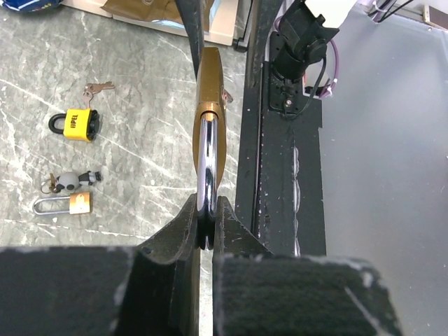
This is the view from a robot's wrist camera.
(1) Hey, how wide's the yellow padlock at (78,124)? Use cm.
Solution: 4.6 centimetres.
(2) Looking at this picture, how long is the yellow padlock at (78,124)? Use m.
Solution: 0.074 metres.
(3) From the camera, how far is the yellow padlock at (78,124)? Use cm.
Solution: 40.4 centimetres.
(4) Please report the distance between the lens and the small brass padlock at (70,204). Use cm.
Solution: 37.9 centimetres.
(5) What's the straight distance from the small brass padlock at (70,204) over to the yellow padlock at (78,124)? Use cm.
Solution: 11.8 centimetres.
